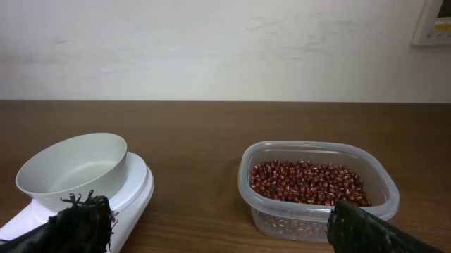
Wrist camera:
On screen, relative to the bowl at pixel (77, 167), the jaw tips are lower.
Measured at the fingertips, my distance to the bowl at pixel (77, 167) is 12.5 inches.
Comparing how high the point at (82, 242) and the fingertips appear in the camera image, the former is lower.
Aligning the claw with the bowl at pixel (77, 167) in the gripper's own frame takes 8.4 inches left and 4.8 inches down.
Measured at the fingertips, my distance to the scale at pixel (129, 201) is 9.0 inches.
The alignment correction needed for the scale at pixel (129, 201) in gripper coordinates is 4.6 inches left and 5.2 inches down.
